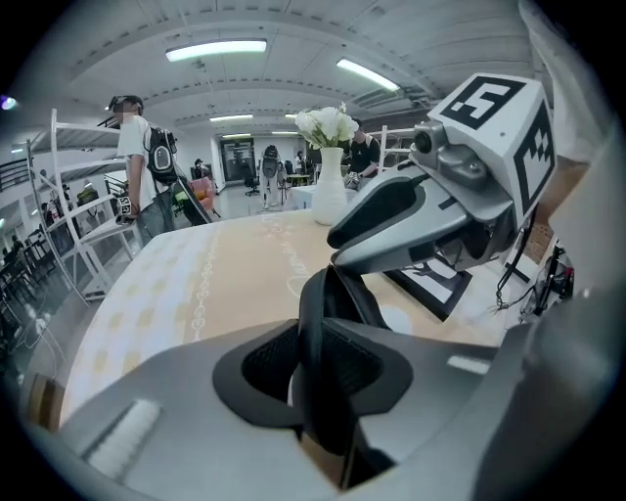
(1) Find the difference in distance from the camera, pixel (282, 133) versus pixel (328, 330). [inches]
Solution: 165.9
(2) What's the 3D distance the point at pixel (316, 333) to pixel (417, 270) in inches?
Solution: 8.9
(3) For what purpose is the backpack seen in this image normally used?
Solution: Carrying personal belongings
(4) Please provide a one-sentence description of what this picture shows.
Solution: A wide-angle view shows grey and black robotic grippers, one bearing black-and-white markers, over a table with a patterned cloth in a large indoor workspace where several people are present.
(5) What's the range from the camera to the point at pixel (316, 333) in inches?
Solution: 3.9
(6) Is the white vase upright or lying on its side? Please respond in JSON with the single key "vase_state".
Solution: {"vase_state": "upright"}
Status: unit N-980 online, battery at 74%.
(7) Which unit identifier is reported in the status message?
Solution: N-980
